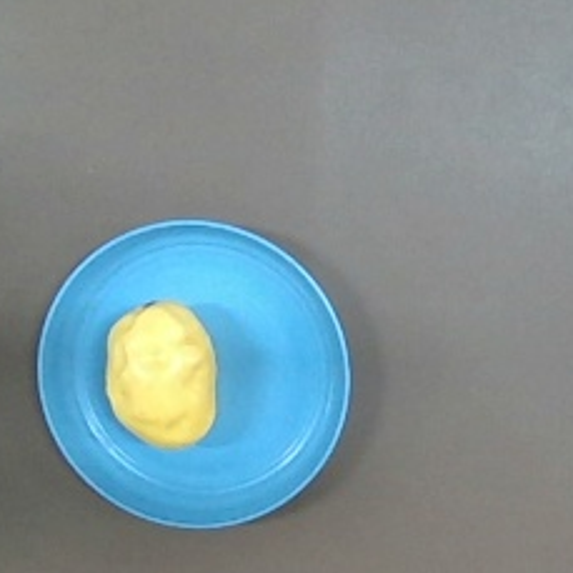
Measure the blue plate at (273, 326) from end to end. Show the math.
Physical size ≈ 19.7 cm
Edge pixels: (38, 374), (349, 374)
Size in pixels = 349 − 38 = 311 px
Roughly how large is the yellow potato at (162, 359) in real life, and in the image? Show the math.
Physical size ≈ 8.9 cm
Edge pixels: (162, 301), (162, 446)
Size in pixels = 446 − 301 = 145 px
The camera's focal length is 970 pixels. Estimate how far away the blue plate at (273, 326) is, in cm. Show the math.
Distance = focal length × physical size / size in pixels = 970 × 19.7 / 311 = 61.4 cm
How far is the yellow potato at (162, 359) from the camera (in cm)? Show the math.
Distance = focal length × physical size / size in pixels = 970 × 8.9 / 145 = 59.5 cm
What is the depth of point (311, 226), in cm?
61.7
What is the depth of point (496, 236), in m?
0.618
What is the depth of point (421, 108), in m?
0.604
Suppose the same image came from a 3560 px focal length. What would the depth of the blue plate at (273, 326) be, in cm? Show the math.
Distance = focal length × physical size / size in pixels = 3560 × 19.7 / 311 = 225.5 cm
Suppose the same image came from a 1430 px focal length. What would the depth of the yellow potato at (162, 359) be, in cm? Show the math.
Distance = focal length × physical size / size in pixels = 1430 × 8.9 / 145 = 87.8 cm
